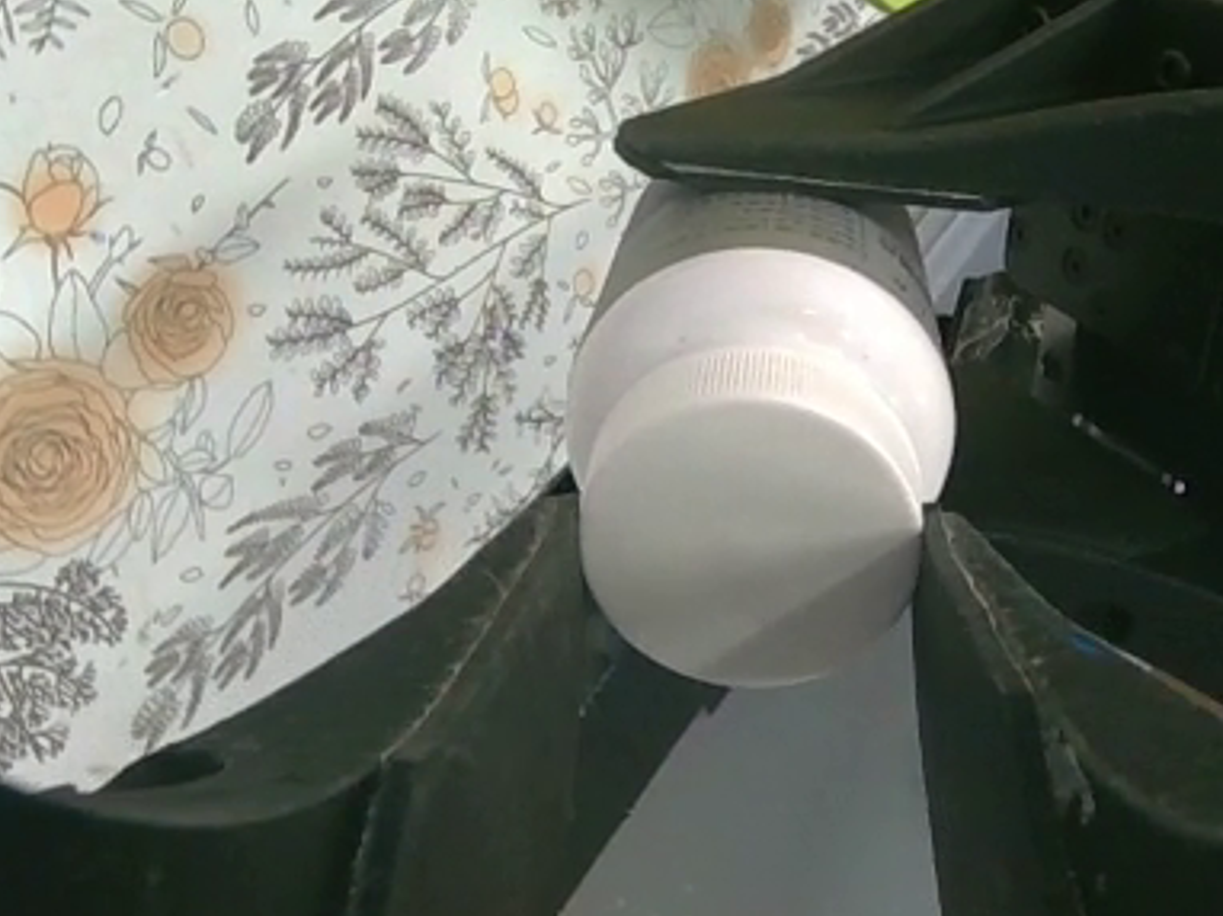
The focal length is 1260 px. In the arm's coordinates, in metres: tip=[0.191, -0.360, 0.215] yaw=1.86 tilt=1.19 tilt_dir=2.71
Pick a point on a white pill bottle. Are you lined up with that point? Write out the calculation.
White pill bottle: at (763, 385)
Where the gripper would land if lowered vertically: (751, 534)
Error right in the picture ≈ -0.010 m
Error up in the picture ≈ 0.020 m
Picture right, in the arm's axes = (cos(yaw), sin(yaw)) = (cos(1.86), sin(1.86)) = (-0.285, 0.958)
Picture up, in the arm's axes = (-sin(yaw), cos(yaw)) = (-0.958, -0.285)
Move = error right × picture right + error up × picture up = -0.010 × (-0.285, 0.958) + 0.020 × (-0.958, -0.285) = (-0.016, -0.015) m
Target = tip + move = (0.191, -0.360) + (-0.016, -0.015) = (0.175, -0.375) m
Length of the move = √((-0.016)² + (-0.015)²) = 0.022 m
Lined up (within 0.02 m)? 0.022 ≥ 0.02, so no
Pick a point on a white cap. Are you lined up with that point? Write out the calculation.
White cap: at (747, 475)
Where the gripper would land if lowered vertically: (751, 534)
Error right in the picture ≈ -0.010 m
Error up in the picture ≈ 0.009 m
Picture right, in the arm's axes = (cos(yaw), sin(yaw)) = (cos(1.86), sin(1.86)) = (-0.285, 0.958)
Picture up, in the arm's axes = (-sin(yaw), cos(yaw)) = (-0.958, -0.285)
Move = error right × picture right + error up × picture up = -0.010 × (-0.285, 0.958) + 0.009 × (-0.958, -0.285) = (-0.006, -0.012) m
Target = tip + move = (0.191, -0.360) + (-0.006, -0.012) = (0.185, -0.372) m
Length of the move = √((-0.006)² + (-0.012)²) = 0.013 m
Lined up (within 0.02 m)? 0.013 < 0.02, so yes
